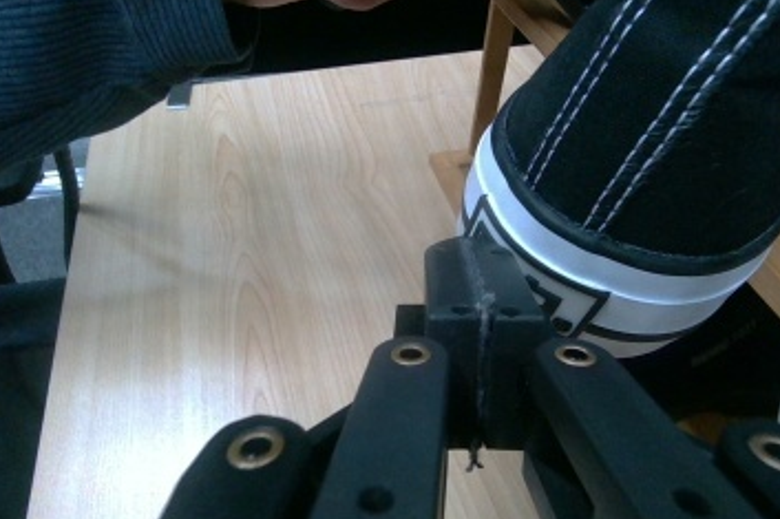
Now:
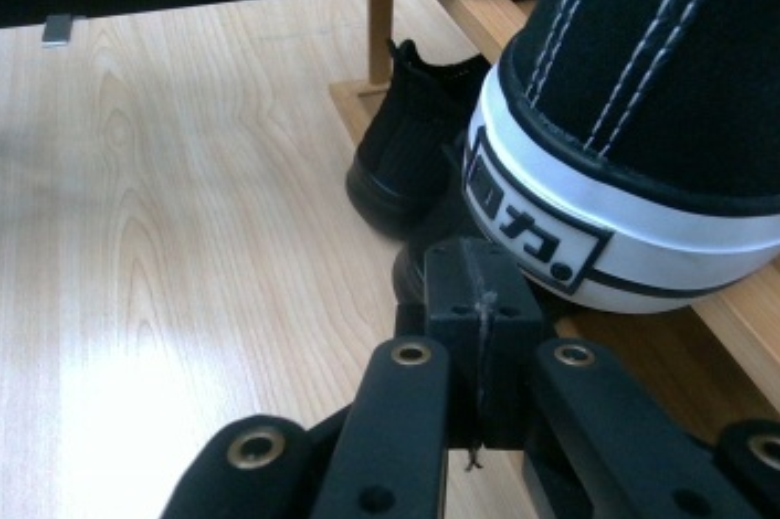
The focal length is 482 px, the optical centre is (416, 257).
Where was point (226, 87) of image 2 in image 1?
[331, 152]
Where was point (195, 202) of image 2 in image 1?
[305, 269]
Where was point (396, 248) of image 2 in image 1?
hidden
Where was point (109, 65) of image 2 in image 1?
[224, 128]
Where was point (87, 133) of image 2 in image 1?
[205, 196]
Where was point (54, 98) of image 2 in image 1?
[176, 160]
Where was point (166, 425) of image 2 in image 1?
hidden
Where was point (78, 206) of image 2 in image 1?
[197, 269]
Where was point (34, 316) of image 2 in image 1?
[159, 380]
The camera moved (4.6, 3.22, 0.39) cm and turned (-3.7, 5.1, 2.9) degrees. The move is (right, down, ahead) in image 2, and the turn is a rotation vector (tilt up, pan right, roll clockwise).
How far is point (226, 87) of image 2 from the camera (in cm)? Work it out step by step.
Same point in image 1: (331, 152)
Lens distortion: small
With the camera's turn undone = (331, 152) rotated by (3.7, -5.1, -2.9) degrees = (278, 122)
Disparity in x = 278 − 226 = 52 px
Pixels from centre = 278 − 416 = -138 px
Depth = (focal length × move right − pixels from centre × move ahead) / disparity = (482 × 4.6 − (-138) × 0.39) / 52 = (2217.2 − (-53.82)) / 52 = 2271.02 / 52 = 43.7 cm
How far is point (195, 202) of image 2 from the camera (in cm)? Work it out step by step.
Same point in image 1: (305, 269)
Lens distortion: small
With the camera's turn undone = (305, 269) rotated by (3.7, -5.1, -2.9) degrees = (259, 245)
Disparity in x = 259 − 195 = 64 px
Pixels from centre = 259 − 416 = -157 px
Depth = (focal length × move right − pixels from centre × move ahead) / disparity = (482 × 4.6 − (-157) × 0.39) / 64 = (2217.2 − (-61.23)) / 64 = 2278.43 / 64 = 35.6 cm
